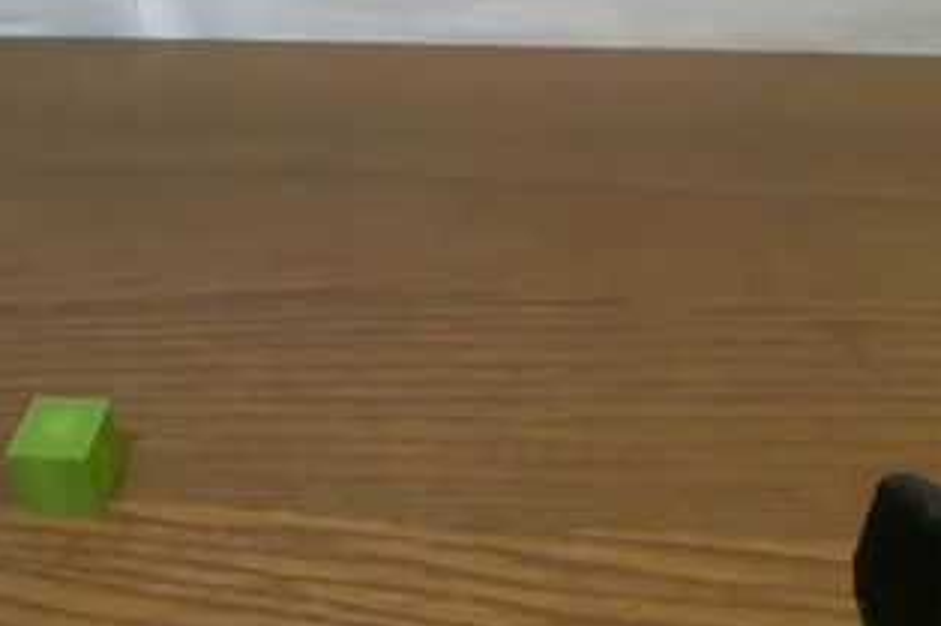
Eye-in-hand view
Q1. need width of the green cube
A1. Maybe 3.7 centimeters.

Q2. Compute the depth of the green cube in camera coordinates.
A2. The depth is 30.5 centimeters.

